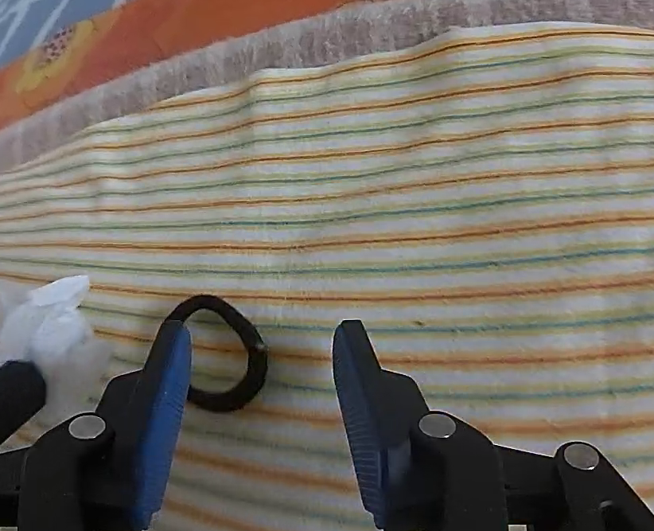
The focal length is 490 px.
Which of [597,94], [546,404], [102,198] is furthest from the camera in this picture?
[102,198]

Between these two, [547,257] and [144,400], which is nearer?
[144,400]

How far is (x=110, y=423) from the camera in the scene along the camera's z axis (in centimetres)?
8.2

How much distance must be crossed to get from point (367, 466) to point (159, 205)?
0.14m

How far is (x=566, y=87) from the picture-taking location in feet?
0.46

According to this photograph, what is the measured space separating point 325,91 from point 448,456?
14.0cm

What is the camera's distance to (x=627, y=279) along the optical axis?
0.374 feet

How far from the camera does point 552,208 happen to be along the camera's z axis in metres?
0.13

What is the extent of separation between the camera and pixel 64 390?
13.6 cm

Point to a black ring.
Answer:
[229,356]

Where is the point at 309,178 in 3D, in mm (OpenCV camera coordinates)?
(-6, -29, 165)

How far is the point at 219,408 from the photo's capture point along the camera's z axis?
0.14 m

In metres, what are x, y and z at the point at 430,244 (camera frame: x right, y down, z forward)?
(0.030, -0.006, 0.141)

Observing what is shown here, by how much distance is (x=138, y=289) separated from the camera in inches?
6.91

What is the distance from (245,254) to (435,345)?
71 millimetres

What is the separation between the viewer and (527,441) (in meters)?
0.11

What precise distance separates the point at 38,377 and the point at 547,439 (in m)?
0.15

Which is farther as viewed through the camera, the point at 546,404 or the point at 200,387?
the point at 200,387
